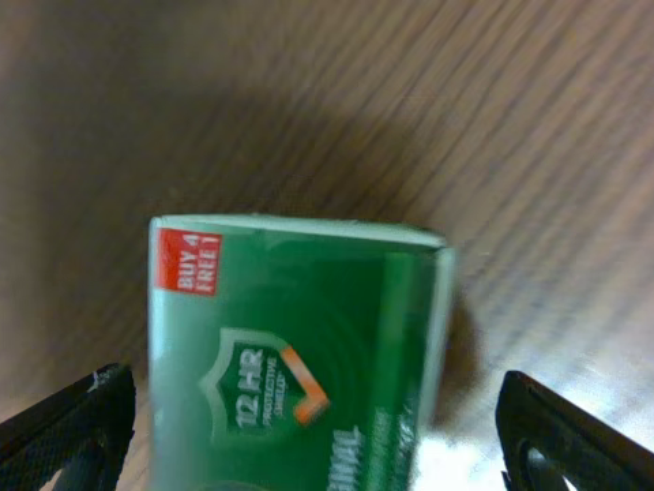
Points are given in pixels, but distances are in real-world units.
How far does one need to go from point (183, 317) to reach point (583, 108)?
0.10m

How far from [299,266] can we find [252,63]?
5.3 centimetres

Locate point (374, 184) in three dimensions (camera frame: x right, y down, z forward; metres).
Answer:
(0.011, -0.014, 0.102)

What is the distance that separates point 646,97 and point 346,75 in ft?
0.21

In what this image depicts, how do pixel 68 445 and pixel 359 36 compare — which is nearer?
pixel 68 445

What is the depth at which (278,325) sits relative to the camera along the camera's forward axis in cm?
7.7

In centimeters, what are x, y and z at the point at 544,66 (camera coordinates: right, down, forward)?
(4.8, -3.9, 9.8)

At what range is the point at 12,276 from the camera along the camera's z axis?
10.7cm

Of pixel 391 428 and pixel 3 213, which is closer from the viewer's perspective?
pixel 391 428

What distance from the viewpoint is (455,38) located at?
98mm

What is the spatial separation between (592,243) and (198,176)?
3.60 inches

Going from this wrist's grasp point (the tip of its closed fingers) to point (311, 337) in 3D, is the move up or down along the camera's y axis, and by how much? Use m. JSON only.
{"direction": "up", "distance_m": 0.019}

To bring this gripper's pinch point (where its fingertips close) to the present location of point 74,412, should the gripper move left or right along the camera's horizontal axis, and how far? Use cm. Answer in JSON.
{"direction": "left", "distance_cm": 3.8}

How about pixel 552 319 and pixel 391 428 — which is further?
pixel 552 319

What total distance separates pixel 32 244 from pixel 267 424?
76mm

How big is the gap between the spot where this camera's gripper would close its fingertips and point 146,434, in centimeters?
4.7

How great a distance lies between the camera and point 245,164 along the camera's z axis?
102 mm

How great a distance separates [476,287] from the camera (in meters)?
0.10

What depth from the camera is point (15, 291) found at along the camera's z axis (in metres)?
0.11

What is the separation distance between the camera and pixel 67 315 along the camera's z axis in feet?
0.35

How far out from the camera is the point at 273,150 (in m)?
0.10

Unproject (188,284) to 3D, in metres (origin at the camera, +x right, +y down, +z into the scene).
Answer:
(-0.024, 0.007, 0.077)

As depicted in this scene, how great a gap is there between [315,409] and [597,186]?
0.08 metres

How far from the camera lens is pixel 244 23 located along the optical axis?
0.325 ft

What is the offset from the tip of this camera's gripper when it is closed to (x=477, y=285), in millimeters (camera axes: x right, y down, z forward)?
(38, -25, 9)
